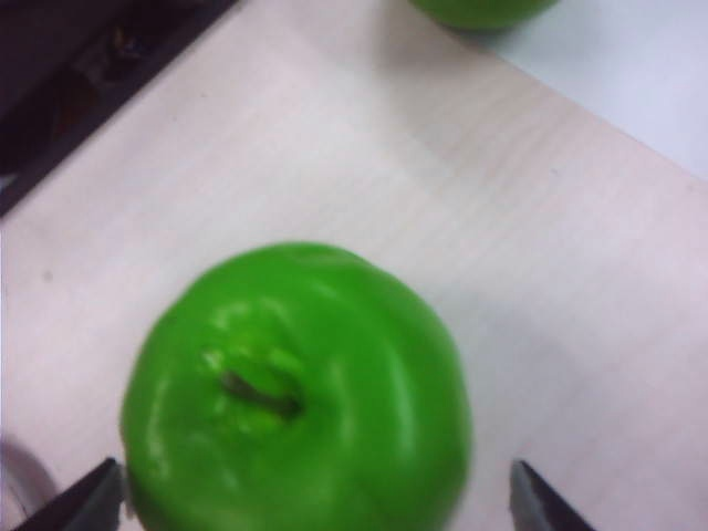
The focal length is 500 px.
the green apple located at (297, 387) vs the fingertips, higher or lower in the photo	higher
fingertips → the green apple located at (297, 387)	0.6 in
